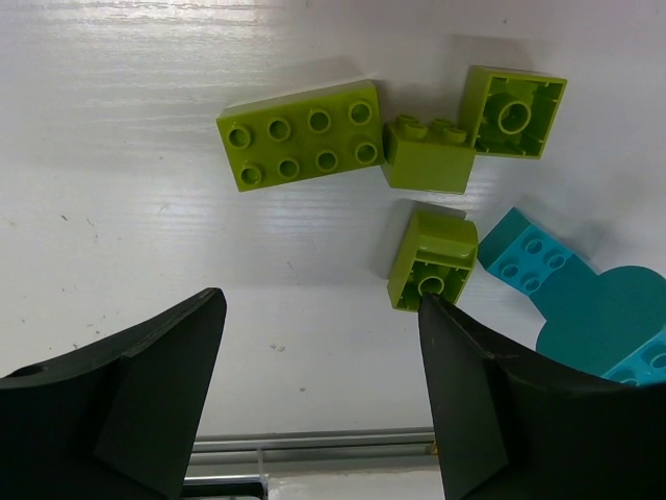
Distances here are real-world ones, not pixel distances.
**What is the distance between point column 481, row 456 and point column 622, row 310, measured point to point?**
~0.123 m.

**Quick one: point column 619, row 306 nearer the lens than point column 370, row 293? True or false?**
True.

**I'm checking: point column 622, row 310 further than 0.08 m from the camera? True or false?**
True.

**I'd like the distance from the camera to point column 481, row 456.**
~0.083 m.

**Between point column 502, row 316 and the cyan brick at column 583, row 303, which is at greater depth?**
Point column 502, row 316.

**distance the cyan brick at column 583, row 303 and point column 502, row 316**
~0.064 m.

